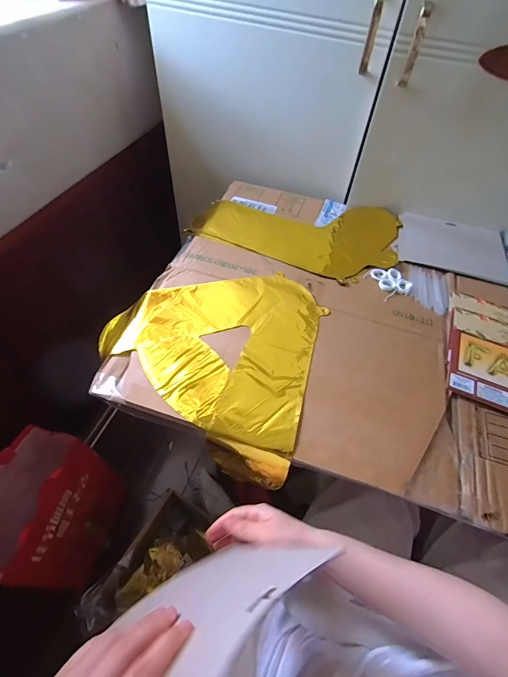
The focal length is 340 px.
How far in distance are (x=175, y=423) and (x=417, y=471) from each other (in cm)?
30.9

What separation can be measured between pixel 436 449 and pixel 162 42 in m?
0.910

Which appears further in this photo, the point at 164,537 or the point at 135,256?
the point at 135,256

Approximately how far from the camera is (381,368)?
506 millimetres

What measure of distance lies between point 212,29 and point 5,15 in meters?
0.441

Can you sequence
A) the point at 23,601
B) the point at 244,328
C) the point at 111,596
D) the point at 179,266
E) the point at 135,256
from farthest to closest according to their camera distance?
the point at 23,601, the point at 135,256, the point at 111,596, the point at 179,266, the point at 244,328

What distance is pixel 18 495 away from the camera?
2.654 ft

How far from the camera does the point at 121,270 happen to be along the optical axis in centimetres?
102.3

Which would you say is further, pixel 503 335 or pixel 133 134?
pixel 133 134

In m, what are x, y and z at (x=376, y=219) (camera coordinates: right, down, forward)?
(0.269, -0.261, 0.746)

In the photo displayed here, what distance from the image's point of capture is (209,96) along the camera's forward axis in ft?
2.546

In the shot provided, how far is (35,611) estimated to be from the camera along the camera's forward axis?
1.205m

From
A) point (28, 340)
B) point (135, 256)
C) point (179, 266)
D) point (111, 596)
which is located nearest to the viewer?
point (179, 266)

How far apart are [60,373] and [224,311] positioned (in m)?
0.689

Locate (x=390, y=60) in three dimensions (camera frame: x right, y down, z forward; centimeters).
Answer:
(23.1, -47.0, 57.4)

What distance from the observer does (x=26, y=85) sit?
63.7 cm

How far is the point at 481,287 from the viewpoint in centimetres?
63.4

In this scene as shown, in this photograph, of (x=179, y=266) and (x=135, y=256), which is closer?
(x=179, y=266)

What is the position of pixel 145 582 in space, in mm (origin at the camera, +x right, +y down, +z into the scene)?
(-239, 535, 745)

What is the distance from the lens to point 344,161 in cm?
73.6

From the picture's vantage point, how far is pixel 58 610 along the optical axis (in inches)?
49.17

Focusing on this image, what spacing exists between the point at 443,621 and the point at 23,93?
1.014 metres

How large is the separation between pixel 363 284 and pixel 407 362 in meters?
0.165
